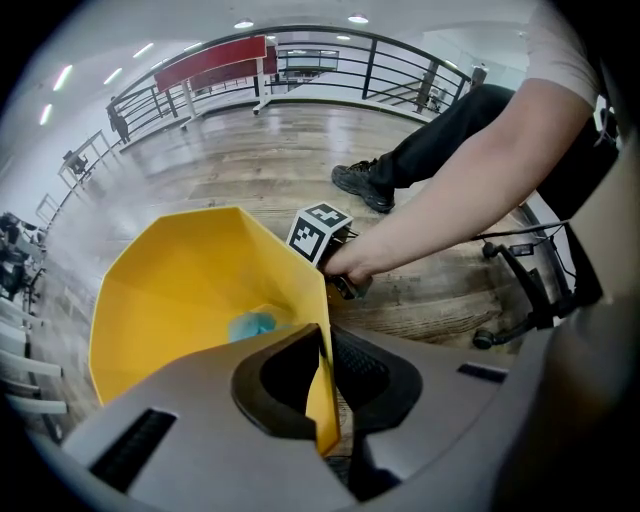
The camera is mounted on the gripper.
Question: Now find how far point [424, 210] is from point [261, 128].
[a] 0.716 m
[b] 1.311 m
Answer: b

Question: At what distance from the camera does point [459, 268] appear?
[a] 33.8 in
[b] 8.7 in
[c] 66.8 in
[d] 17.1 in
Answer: d

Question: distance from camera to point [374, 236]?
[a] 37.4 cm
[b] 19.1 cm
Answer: b

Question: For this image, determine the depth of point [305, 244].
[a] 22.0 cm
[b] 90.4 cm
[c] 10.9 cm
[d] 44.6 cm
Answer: a

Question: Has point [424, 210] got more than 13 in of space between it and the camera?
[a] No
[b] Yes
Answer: a

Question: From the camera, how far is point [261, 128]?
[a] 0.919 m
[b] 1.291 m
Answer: a

